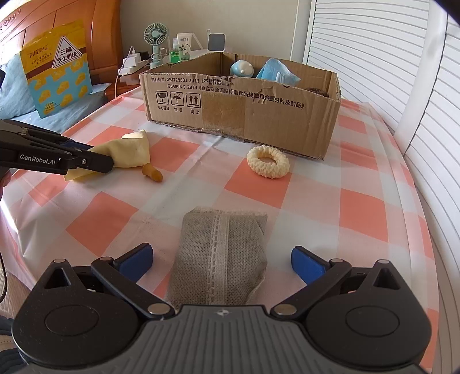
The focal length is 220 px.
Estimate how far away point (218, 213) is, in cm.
17.1
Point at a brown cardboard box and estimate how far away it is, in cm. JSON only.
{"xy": [194, 95], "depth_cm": 23.1}
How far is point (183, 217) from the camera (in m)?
0.168
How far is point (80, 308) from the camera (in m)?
0.052
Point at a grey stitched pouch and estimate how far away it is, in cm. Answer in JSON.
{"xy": [219, 265], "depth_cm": 13.4}
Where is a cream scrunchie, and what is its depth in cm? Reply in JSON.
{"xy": [269, 170], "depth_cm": 20.3}
